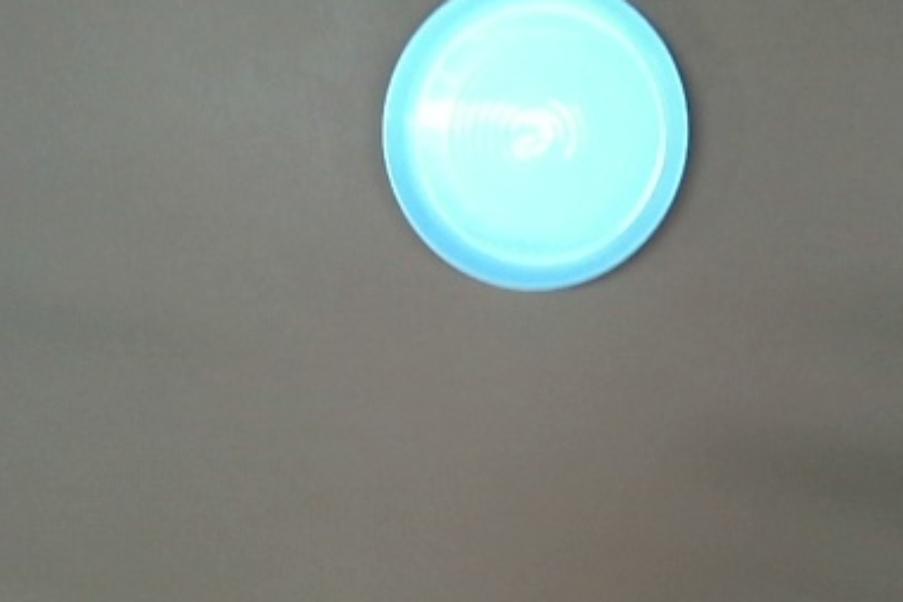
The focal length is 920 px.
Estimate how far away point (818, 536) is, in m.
0.589
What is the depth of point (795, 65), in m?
0.541
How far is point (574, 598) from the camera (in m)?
0.617
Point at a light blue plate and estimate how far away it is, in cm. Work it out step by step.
Pixel: (534, 100)
Endpoints: (385, 131), (686, 131)
Apparent size = 686 - 385 = 301 px
True size ~ 18.2 cm
Depth = focal length * true size / apparent size = 920 * 18.2 / 301 = 55.6 cm
